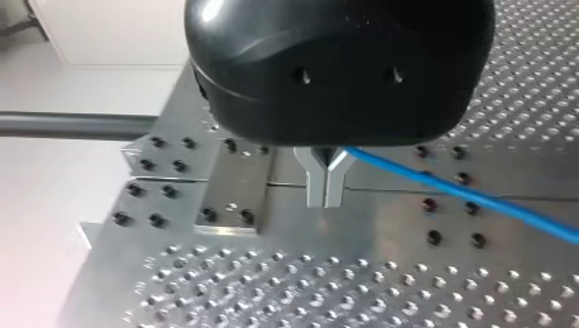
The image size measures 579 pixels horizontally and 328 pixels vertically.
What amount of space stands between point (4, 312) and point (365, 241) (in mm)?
1158

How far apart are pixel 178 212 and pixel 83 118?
0.22 metres

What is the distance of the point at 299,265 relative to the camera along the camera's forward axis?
0.29 metres

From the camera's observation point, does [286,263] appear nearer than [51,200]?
Yes

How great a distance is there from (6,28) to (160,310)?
6.889 ft

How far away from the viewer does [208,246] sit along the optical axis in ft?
1.02

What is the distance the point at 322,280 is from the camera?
0.28m

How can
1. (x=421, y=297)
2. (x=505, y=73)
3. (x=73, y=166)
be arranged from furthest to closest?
(x=73, y=166)
(x=505, y=73)
(x=421, y=297)

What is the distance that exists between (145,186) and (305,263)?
15.7 cm

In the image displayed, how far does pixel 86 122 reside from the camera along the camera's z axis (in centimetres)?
46.7

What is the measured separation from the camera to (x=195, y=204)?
1.109 feet

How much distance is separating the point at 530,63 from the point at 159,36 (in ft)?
4.79

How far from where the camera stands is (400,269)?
0.29m

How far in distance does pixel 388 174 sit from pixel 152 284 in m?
0.20

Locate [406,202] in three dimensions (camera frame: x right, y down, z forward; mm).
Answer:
(88, 20, 327)

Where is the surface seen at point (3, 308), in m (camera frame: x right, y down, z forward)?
(-0.763, 0.344, 1.086)

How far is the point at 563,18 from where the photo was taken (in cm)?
50.6

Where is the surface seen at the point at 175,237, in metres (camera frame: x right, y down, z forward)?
(-0.091, 0.046, 0.318)

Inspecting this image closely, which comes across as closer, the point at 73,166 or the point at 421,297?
the point at 421,297

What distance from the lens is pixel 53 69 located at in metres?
1.77

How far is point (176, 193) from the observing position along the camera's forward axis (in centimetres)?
34.8

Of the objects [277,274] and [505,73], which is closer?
[277,274]

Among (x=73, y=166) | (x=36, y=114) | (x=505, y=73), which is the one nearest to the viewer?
(x=505, y=73)
